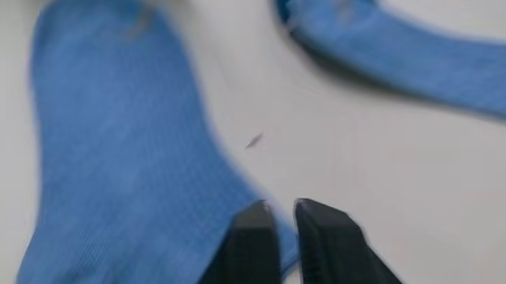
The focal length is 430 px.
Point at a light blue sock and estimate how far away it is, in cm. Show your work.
Pixel: (142, 194)
Endpoints: (41, 173), (249, 187)
Size in the image = √((249 − 41)² + (187 − 173)²) = 208 px
True size ≈ 8.5 cm
Distance from the camera = focal length × true size ÷ size in the image = 430 × 8.5 ÷ 208 = 17.6 cm
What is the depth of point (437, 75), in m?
0.231
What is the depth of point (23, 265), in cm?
14.7
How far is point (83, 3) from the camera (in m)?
0.248
